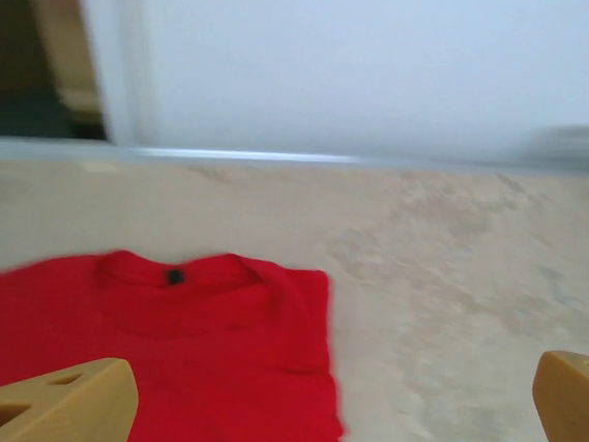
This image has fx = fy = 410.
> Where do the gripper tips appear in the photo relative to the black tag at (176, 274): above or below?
Below
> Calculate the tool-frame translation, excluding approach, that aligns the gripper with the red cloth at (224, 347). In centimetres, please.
8.8 centimetres left and 16.6 centimetres down
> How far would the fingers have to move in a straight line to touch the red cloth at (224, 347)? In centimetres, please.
26.4 centimetres
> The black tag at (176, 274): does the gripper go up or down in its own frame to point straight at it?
Down
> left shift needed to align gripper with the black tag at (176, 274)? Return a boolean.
True
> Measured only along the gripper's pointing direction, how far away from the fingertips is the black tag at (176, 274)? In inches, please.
9.2 inches
